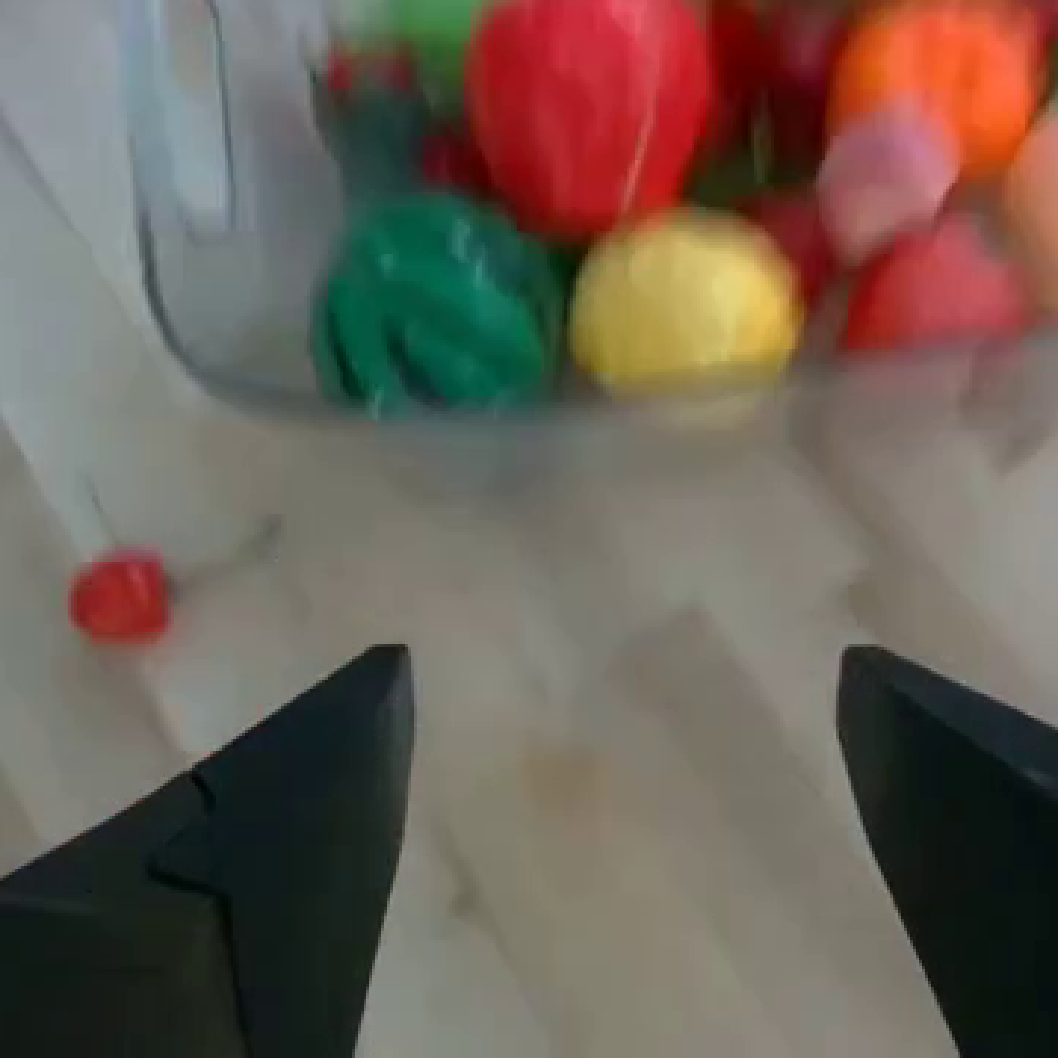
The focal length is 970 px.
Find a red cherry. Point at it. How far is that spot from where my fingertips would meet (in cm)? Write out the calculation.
Where the fingertips would meet: at (656, 690), depth ≈ 10.9 cm
Red cherry: at (122, 586), depth ≈ 24.4 cm
Forward = object depth − fingertip depth = 24.4 − 10.9 = 13.5 cm
Right of the fingertips ≈ -12.2 cm
Down from the fingertips ≈ -0.3 cm
Total distance = √(forward² + right² + down²) = √(13.5² + (-12.2)² + (-0.3)²) = 18.2 cm
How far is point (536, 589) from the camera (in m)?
0.26
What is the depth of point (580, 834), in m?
0.24
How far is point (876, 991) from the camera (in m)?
0.23
